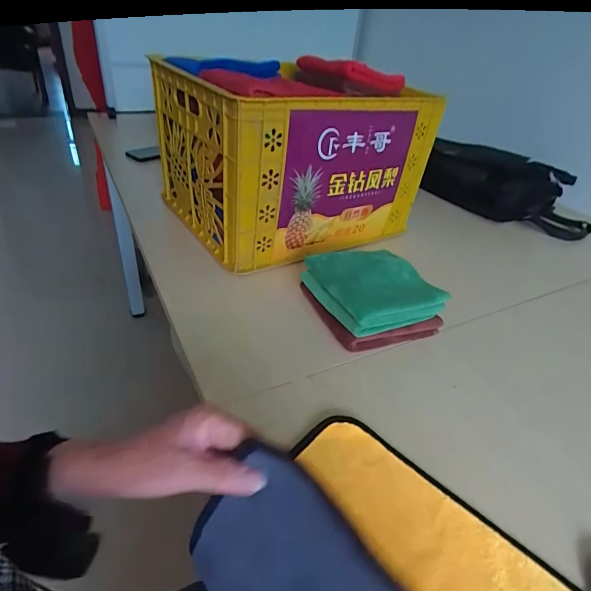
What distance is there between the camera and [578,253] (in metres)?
0.96

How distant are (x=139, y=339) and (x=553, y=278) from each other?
1.82m

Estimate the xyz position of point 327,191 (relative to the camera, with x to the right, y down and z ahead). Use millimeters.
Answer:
(60, -196, 726)

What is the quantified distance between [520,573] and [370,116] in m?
0.68

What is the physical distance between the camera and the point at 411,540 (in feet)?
1.16

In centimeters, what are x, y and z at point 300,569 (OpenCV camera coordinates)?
(0.3, 17.3, 24.3)

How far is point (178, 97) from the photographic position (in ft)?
2.45

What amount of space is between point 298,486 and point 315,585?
0.06 meters

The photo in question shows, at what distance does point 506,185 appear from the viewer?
3.700 feet

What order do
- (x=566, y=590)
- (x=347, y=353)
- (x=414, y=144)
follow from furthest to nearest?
(x=414, y=144) → (x=347, y=353) → (x=566, y=590)

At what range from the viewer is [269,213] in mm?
673

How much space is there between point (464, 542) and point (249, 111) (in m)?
0.61

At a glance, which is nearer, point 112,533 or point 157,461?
point 157,461

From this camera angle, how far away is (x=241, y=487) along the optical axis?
0.26 m

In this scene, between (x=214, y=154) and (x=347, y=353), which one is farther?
(x=214, y=154)

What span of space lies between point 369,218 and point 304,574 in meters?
0.72

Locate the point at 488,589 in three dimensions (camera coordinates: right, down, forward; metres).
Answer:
(0.165, 0.251, 0.330)

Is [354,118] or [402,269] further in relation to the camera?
[354,118]

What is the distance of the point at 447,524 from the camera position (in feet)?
1.21

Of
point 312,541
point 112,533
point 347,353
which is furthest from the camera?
point 112,533

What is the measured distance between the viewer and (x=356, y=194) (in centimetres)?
77.8

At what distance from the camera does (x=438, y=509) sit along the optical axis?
1.250 ft

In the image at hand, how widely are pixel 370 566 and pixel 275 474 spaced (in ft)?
0.26
